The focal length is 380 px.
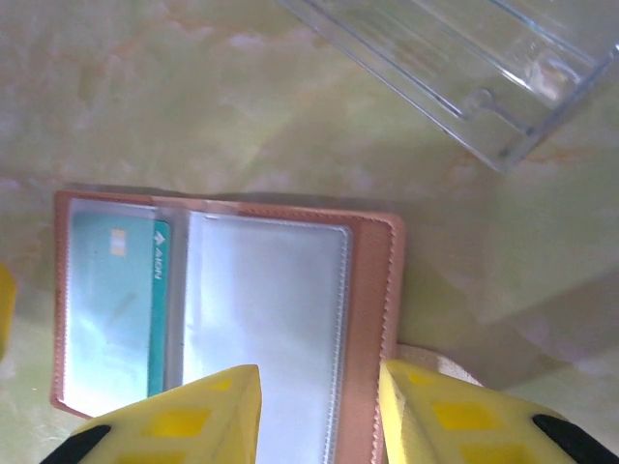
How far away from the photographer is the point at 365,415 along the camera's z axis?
127 millimetres

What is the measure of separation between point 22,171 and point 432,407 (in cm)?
21.9

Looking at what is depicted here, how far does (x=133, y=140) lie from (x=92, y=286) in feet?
0.228

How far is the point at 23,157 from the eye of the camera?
19.0 cm

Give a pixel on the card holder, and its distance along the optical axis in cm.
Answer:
(261, 309), 13.8 cm

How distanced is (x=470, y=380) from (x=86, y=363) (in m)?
0.168

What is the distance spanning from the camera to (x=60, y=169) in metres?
0.180

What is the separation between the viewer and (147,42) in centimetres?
15.7

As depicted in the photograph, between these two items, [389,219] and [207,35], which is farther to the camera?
[207,35]

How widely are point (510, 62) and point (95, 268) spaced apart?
18.0cm

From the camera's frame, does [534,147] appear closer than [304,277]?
Yes

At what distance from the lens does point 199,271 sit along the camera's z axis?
148 millimetres

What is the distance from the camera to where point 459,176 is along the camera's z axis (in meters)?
0.113

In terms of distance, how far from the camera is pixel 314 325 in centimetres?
13.1

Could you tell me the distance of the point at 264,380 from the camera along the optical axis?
14.0 cm

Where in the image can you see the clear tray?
(464, 69)

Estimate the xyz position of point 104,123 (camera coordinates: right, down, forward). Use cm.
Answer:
(-9.3, -4.9, 16.8)

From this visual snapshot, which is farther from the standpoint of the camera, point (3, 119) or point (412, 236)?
point (3, 119)

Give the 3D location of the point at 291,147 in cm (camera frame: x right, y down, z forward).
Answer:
(-0.7, -3.0, 13.4)
